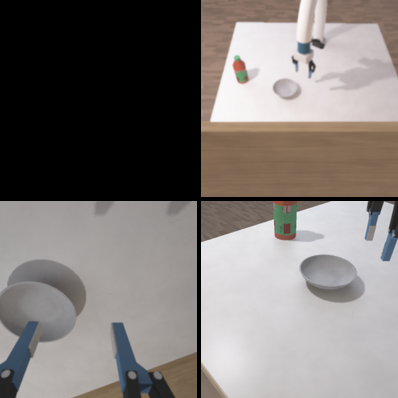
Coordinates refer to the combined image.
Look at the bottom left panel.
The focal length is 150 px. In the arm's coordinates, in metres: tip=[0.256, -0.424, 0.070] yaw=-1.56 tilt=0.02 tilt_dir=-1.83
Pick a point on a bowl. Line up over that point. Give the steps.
Bowl: at (35, 308)
Going straight down, the gripper lands at: (79, 274)
Offset right in the image ≈ -0.075 m
Offset up in the image ≈ -0.062 m
Image right, in the arm's axes = (cos(yaw), sin(yaw)) = (cos(-1.56), sin(-1.56)) = (0.011, -1.000)
Image up, in the arm's axes = (-sin(yaw), cos(yaw)) = (1.000, 0.011)
Move = offset right × image right + offset up × image up = -0.075 × (0.011, -1.000) + (-0.062) × (1.000, 0.011) = (-0.063, 0.074) m
Goal = tip + move = (0.256, -0.424) + (-0.063, 0.074) = (0.193, -0.350) m
Distance to move = √((-0.063)² + 0.074²) = 0.097 m
Already lined up (within 0.02 m)? 0.097 ≥ 0.02, so no
